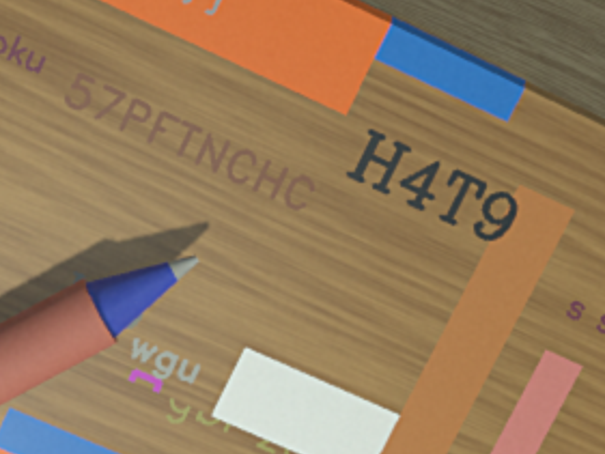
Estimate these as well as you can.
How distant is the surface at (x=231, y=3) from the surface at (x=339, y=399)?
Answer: approximately 104 mm
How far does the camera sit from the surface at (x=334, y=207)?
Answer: approximately 273 mm
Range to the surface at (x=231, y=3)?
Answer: approximately 255 mm
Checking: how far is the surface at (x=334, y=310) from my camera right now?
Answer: approximately 279 mm
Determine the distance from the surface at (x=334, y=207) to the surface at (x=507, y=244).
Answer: approximately 45 mm
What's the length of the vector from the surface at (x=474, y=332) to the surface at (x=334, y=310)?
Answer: approximately 37 mm
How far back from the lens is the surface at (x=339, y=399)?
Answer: approximately 284 mm
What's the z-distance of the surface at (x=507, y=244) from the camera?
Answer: approximately 285 mm
